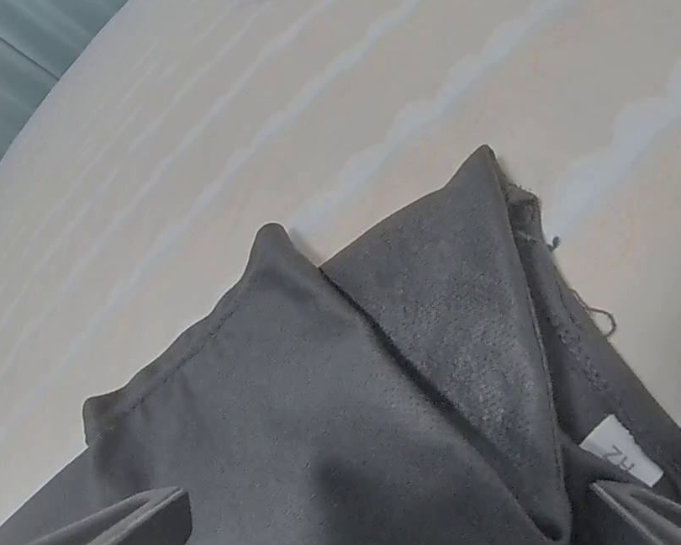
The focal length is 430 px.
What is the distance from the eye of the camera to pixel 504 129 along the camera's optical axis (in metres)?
0.15

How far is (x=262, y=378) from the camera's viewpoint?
159 mm

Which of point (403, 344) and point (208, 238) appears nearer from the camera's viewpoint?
point (403, 344)

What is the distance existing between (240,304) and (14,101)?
1635 millimetres

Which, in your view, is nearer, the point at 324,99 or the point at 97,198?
the point at 324,99

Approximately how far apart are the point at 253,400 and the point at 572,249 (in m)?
0.12

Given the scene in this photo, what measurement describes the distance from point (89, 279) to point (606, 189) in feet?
1.08

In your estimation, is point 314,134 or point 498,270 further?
point 314,134

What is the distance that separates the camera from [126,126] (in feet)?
1.32

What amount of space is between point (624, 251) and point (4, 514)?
1.404ft

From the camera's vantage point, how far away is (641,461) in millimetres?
84

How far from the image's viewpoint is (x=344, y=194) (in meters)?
0.18

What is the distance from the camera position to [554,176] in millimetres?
130

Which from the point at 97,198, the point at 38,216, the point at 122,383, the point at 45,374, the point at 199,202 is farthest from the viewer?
the point at 38,216

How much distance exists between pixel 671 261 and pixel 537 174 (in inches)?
2.04

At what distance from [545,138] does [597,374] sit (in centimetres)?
8.3

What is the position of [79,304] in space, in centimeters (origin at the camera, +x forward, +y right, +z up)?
(30.0, -19.5, -2.3)

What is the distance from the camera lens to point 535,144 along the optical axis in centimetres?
13.9

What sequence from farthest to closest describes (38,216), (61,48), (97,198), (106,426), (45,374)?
1. (61,48)
2. (38,216)
3. (97,198)
4. (45,374)
5. (106,426)

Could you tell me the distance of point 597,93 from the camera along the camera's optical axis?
13.1 cm

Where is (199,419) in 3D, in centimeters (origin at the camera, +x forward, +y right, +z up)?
(17.0, -5.8, -6.0)

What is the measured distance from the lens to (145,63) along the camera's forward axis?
476 millimetres

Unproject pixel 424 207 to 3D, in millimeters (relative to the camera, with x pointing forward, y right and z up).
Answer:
(145, 29, 22)
